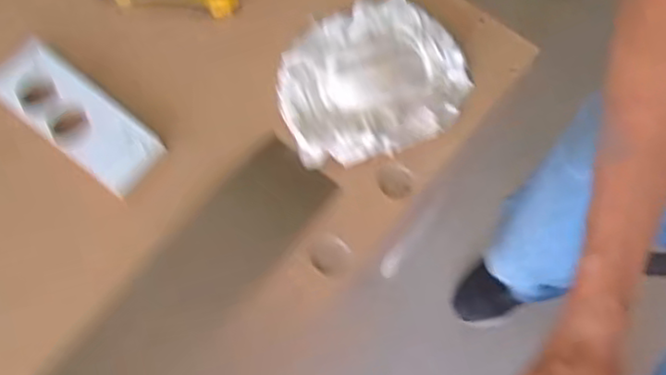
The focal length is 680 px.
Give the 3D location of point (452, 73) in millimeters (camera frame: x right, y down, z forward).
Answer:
(121, -115, 685)

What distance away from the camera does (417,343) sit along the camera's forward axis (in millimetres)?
1235

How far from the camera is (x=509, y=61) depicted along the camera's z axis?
2.298 ft

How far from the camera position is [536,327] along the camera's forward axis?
1.23m

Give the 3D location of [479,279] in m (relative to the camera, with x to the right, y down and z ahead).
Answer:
(0.259, 0.162, 1.208)

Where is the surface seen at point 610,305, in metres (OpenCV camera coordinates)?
(0.160, 0.068, 0.395)

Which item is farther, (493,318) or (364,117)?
(493,318)

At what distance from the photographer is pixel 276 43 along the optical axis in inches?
29.38

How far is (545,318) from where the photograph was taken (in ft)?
4.03

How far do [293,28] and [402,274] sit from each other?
635mm

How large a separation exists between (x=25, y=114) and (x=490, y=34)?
482mm

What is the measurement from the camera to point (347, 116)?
666 mm

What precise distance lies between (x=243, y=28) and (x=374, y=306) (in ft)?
2.16

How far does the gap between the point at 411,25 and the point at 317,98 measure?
125 mm

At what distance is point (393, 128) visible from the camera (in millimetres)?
657

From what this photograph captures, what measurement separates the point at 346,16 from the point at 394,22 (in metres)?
0.05

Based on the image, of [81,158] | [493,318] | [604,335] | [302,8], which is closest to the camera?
[604,335]

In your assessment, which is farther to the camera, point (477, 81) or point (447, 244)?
point (447, 244)

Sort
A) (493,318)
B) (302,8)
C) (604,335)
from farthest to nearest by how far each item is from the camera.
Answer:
(493,318) → (302,8) → (604,335)

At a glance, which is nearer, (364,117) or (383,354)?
(364,117)

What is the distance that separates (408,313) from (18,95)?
0.79 metres

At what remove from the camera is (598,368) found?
0.38 metres

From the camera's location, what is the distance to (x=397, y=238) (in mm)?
1232
